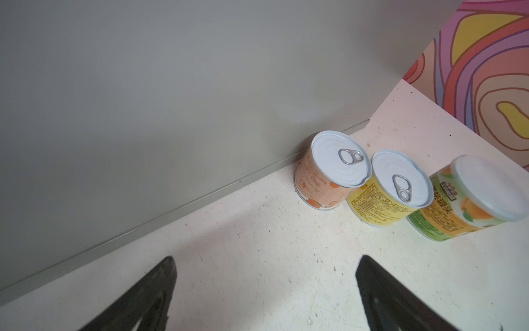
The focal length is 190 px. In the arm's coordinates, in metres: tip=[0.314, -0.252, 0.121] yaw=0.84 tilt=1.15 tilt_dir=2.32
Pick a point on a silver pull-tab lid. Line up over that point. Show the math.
Silver pull-tab lid: pixel (403, 192)
Where the gripper would land: (241, 293)
Error right in the image: about 0.168 m
Error up in the image: about 0.086 m
Image right, in the arm's axes = (cos(yaw), sin(yaw)) = (cos(0.84), sin(0.84)) = (0.667, 0.745)
Image up, in the arm's axes = (-sin(yaw), cos(yaw)) = (-0.745, 0.667)
Move = error right * image right + error up * image up = 0.168 * (0.667, 0.745) + 0.086 * (-0.745, 0.667) = (0.048, 0.183) m
Target = tip + move = (0.314, -0.252) + (0.048, 0.183) = (0.362, -0.069) m
Length of the move = sqrt(0.048^2 + 0.183^2) = 0.189 m
Lined up before the move (within 0.02 m)? 0.189 >= 0.02, so no
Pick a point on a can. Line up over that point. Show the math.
Can: pixel (333, 170)
Where the gripper would land: (241, 293)
Error right in the image: about 0.086 m
Error up in the image: about 0.103 m
Image right, in the arm's axes = (cos(yaw), sin(yaw)) = (cos(0.84), sin(0.84)) = (0.667, 0.745)
Image up, in the arm's axes = (-sin(yaw), cos(yaw)) = (-0.745, 0.667)
Move = error right * image right + error up * image up = 0.086 * (0.667, 0.745) + 0.103 * (-0.745, 0.667) = (-0.019, 0.133) m
Target = tip + move = (0.314, -0.252) + (-0.019, 0.133) = (0.295, -0.119) m
Length of the move = sqrt((-0.019)^2 + 0.133^2) = 0.134 m
Lined up before the move (within 0.02 m)? 0.134 >= 0.02, so no
